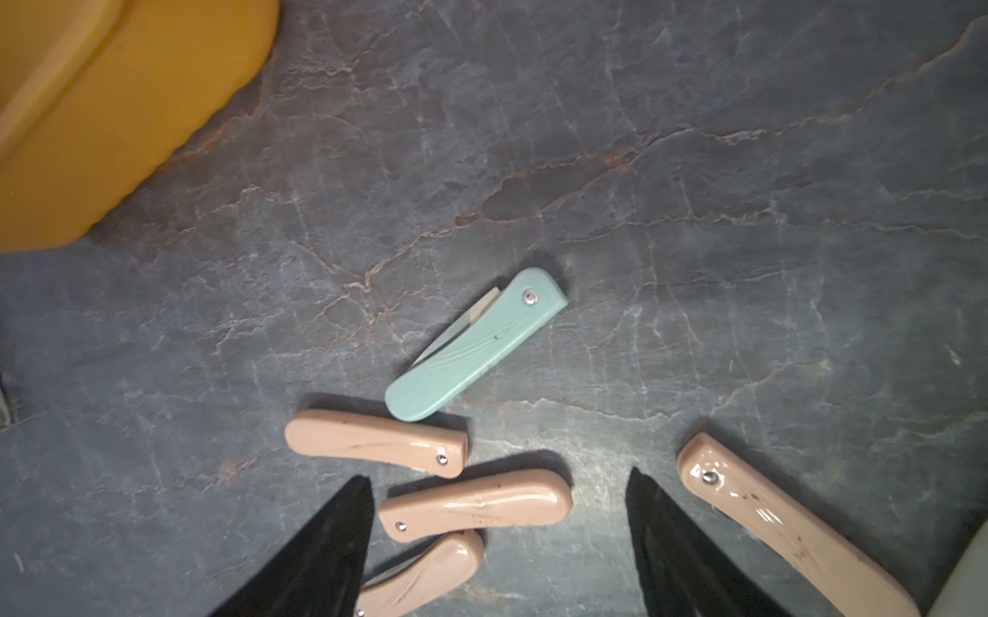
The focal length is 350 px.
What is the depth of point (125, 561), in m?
0.25
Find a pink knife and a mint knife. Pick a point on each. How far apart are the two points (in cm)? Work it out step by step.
Pink knife: at (377, 441), depth ≈ 16.8 cm
Mint knife: at (475, 344), depth ≈ 15.1 cm
Gap across the image ≈ 6.7 cm
Depth gap = 16.8 - 15.1 = 1.7 cm
Distance = sqrt(gap across the image^2 + depth gap^2) = sqrt(6.7^2 + 1.7^2) = 6.9 cm
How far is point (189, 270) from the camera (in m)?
0.19
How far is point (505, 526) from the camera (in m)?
0.16
